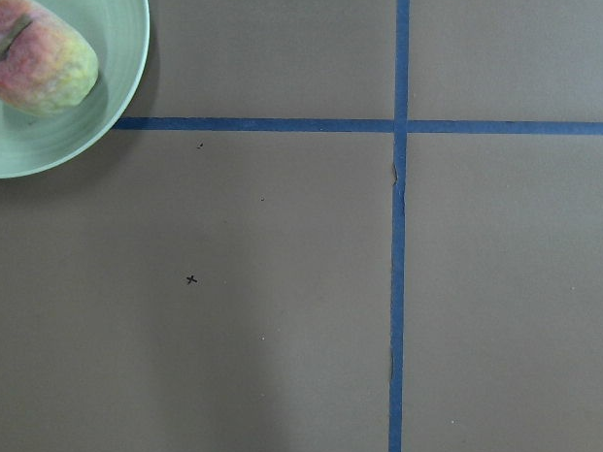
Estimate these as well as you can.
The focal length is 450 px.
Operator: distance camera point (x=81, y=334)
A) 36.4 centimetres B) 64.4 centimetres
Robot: A
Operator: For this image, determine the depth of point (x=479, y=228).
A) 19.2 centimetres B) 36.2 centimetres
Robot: B
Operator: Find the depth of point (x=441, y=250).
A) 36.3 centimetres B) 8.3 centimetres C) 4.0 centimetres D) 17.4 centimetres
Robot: A
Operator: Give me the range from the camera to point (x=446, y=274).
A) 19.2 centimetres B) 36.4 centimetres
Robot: B
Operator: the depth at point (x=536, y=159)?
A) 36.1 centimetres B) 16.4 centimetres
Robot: A
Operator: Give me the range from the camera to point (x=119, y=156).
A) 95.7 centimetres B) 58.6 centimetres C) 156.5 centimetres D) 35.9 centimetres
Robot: D
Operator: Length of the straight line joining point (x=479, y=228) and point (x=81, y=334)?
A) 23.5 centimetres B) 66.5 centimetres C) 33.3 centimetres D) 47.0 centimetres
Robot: C
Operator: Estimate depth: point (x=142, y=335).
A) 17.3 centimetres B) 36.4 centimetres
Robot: B
